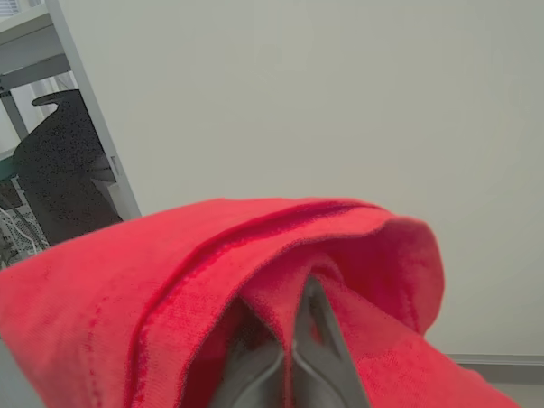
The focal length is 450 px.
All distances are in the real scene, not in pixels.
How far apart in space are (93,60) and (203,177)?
0.259 metres

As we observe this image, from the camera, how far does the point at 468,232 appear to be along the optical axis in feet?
2.157

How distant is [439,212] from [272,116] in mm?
291

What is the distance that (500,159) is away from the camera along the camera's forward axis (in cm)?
60.6

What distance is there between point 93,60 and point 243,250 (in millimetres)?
774

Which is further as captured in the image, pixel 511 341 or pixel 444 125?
pixel 511 341

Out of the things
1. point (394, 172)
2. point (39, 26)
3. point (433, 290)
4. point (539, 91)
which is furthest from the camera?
point (39, 26)

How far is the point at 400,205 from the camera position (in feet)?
2.231

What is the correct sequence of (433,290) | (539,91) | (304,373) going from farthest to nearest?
1. (539,91)
2. (433,290)
3. (304,373)

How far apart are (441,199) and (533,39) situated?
23.0 cm

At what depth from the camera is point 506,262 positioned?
0.655m

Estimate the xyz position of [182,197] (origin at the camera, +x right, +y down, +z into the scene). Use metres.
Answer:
(-0.160, -0.011, 0.801)

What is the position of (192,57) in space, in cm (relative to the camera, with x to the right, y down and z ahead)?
(-12.0, -22.1, 70.1)

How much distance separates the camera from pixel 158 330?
76 millimetres

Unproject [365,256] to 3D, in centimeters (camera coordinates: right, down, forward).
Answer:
(2.8, 1.6, 12.9)

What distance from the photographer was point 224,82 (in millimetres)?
698

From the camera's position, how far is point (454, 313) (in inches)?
28.04

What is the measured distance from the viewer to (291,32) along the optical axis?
637 mm

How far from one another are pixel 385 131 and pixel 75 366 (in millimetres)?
609

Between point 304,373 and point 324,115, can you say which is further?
point 324,115

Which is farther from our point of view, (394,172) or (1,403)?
(1,403)

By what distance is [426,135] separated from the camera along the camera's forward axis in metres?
0.629

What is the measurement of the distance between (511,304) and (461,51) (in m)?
0.392
